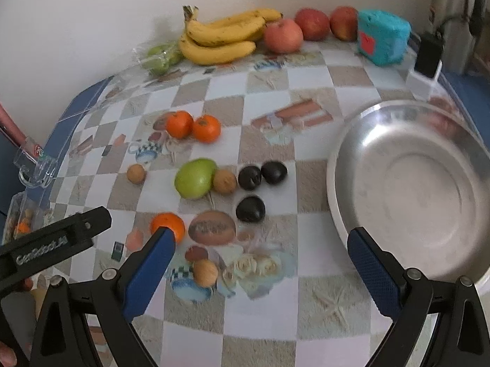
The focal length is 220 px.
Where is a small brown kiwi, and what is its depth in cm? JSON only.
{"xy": [224, 182], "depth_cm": 21.5}
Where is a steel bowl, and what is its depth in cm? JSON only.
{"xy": [409, 175], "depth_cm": 19.9}
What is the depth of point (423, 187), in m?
0.188
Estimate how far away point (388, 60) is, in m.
0.289
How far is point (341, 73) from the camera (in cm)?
30.2
